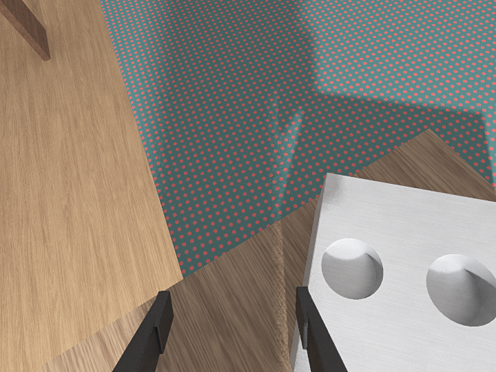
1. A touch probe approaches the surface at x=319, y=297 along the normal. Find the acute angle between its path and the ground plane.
90°
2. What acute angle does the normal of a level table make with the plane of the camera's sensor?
65°
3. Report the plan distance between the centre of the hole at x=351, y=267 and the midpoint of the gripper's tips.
7.3 cm
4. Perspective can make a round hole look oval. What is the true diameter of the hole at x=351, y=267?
3.8 cm
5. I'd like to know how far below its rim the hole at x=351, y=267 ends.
1.6 cm
